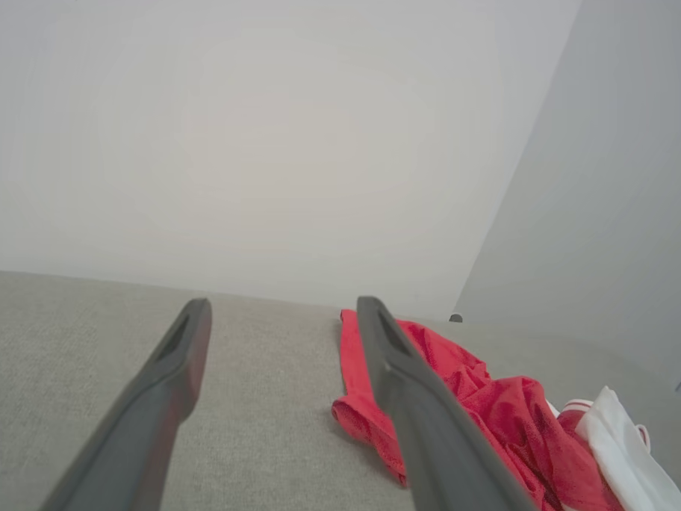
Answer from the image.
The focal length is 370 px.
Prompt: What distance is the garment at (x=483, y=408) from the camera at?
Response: 304 millimetres.

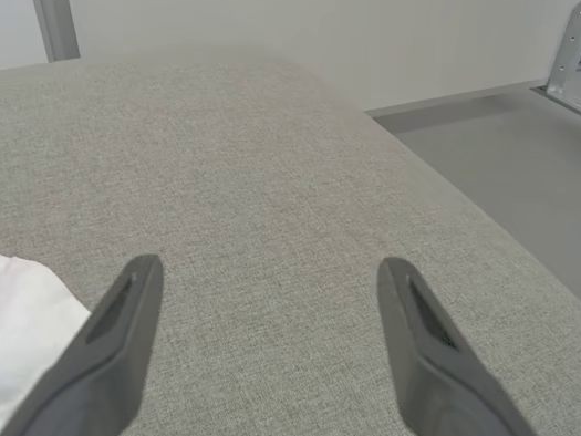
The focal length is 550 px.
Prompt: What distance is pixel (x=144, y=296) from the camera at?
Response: 96 millimetres.

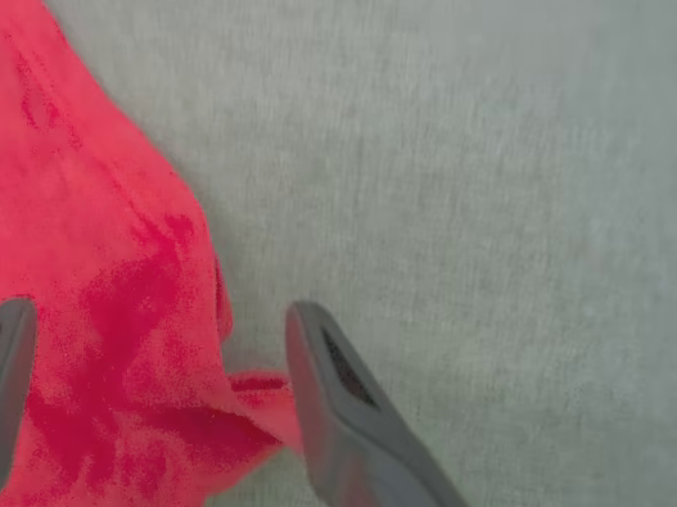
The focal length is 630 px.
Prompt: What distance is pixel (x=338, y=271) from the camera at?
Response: 200 millimetres.

